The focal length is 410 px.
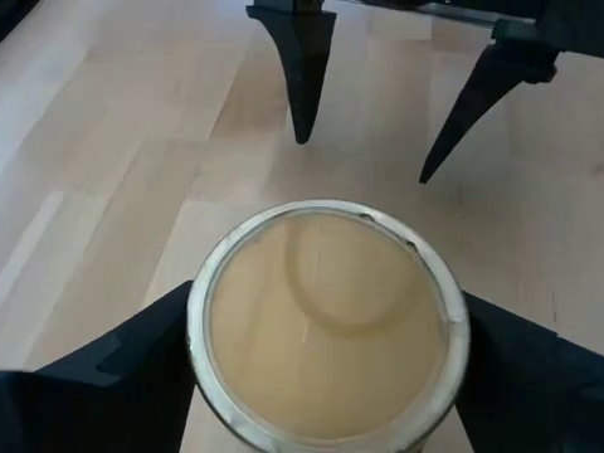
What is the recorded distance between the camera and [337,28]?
336 mm

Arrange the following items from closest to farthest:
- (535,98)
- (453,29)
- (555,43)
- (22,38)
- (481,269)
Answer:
(555,43) → (481,269) → (535,98) → (453,29) → (22,38)

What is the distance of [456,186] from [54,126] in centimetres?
28.1

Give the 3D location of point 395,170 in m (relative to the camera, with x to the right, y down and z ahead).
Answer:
(0.055, -0.034, 0.251)

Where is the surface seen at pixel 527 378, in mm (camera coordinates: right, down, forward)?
(37, 25, 70)

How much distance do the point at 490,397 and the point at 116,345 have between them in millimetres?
70

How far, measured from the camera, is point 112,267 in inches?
8.70

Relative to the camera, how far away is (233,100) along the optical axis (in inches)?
11.58

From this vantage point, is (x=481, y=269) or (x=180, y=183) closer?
(x=481, y=269)

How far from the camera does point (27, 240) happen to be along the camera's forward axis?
23.3 cm

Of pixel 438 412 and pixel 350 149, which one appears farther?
pixel 350 149

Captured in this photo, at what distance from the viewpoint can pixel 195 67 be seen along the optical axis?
0.319m

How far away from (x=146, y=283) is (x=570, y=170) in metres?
0.247

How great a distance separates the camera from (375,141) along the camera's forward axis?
0.265 meters

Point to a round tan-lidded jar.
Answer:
[327, 325]

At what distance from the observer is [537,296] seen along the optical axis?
0.203 m

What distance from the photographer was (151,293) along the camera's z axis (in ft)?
0.692

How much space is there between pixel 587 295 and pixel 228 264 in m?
0.189
